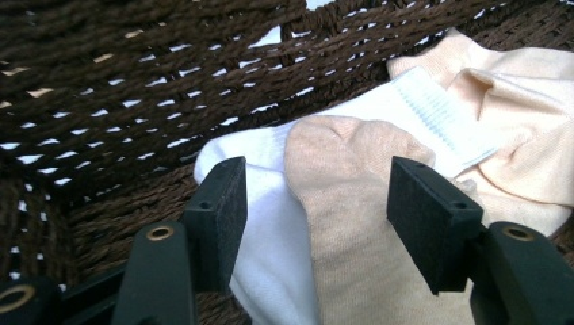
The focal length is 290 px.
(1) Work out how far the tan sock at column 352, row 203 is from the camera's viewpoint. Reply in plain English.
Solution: Along the camera's viewing axis, the tan sock at column 352, row 203 is 11.0 centimeters out.
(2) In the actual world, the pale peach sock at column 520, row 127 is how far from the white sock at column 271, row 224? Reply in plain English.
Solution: The 3D distance between the pale peach sock at column 520, row 127 and the white sock at column 271, row 224 comes to 14.3 centimeters.
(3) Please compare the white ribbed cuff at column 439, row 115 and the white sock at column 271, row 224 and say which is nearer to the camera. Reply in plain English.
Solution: Between the white ribbed cuff at column 439, row 115 and the white sock at column 271, row 224, the one closer to the camera is the white sock.
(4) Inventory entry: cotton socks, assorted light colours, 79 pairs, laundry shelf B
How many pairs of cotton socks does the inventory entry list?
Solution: The entry lists 79 pairs of cotton socks.
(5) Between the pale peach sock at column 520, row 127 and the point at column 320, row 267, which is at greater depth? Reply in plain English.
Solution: Of the pale peach sock at column 520, row 127 and the point at column 320, row 267, the one with the larger depth is the pale peach sock at column 520, row 127.
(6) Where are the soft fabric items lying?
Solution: Inside the dark woven basket.
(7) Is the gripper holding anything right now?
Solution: No, its fingers are open and it doesn't appear to be gripping anything.
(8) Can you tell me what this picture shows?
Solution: A black two-fingered gripper is reaching into a dark brown woven basket that holds white and beige pieces of soft fabric that look like socks.
